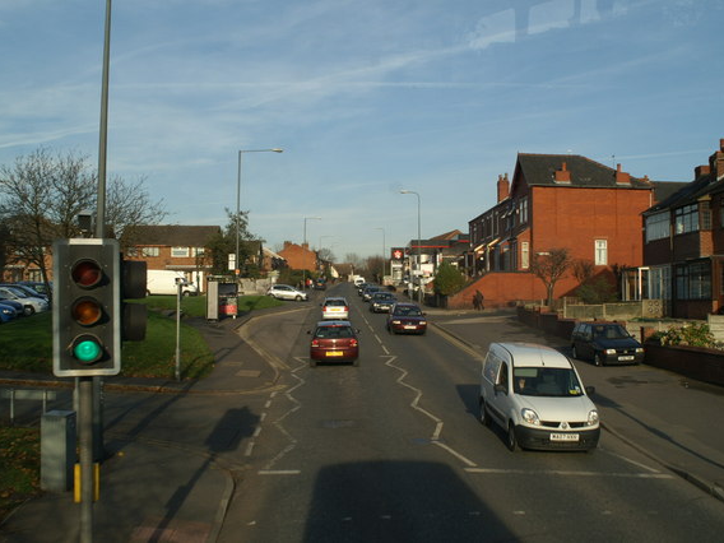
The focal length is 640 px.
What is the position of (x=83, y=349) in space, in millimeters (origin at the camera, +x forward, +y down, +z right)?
(4980, 612, -2174)

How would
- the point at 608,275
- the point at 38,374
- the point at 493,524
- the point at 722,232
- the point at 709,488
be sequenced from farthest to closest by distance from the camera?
the point at 608,275
the point at 722,232
the point at 38,374
the point at 709,488
the point at 493,524

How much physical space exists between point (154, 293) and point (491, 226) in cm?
3675

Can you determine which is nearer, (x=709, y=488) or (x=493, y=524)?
(x=493, y=524)

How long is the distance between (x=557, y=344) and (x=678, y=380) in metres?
9.70

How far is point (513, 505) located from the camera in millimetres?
8515

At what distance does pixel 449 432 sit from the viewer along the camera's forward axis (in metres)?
13.0

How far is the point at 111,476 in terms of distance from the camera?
9.62m

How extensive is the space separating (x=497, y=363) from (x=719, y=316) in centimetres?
2007

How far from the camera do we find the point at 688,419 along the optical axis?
14664 millimetres

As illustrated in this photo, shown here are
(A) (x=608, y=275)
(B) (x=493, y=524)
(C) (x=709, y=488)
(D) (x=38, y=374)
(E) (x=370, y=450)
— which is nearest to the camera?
(B) (x=493, y=524)

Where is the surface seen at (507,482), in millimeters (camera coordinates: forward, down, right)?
(9625, 3182, 2202)

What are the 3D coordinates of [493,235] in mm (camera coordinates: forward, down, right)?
(69937, -3977, 14460)

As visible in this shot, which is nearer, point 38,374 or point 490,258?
point 38,374

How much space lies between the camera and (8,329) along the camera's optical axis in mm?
22188

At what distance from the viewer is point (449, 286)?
53718 mm

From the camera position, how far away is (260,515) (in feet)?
27.0

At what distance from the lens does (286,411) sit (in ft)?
49.9

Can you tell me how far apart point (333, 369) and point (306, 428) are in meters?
8.93

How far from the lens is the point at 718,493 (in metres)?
9.16

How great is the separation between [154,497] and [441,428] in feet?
21.2

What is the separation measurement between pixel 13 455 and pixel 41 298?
2949 centimetres
